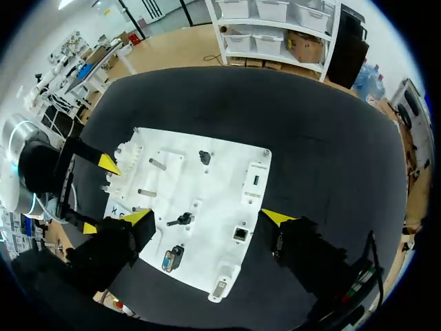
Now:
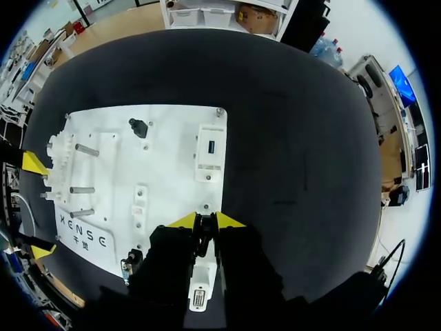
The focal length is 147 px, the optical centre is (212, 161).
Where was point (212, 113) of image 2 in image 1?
[260, 153]
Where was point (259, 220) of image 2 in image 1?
hidden
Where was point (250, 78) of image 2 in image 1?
[293, 123]
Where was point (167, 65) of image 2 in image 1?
[227, 104]
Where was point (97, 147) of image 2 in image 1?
[164, 163]
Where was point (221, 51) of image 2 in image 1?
[271, 95]
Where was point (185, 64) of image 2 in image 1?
[241, 105]
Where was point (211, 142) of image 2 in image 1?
[256, 176]
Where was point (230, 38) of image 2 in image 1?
[279, 80]
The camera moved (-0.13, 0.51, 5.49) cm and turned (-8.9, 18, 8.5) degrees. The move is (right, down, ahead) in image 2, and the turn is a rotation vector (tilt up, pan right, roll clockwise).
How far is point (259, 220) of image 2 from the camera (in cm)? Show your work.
In image 1: hidden, so can't triangulate
Depth by eye ≈ 15.8 cm
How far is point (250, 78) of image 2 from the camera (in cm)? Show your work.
In image 1: (293, 123)
Lens distortion: too large to triangulate
Depth by eye ≈ 19.0 cm
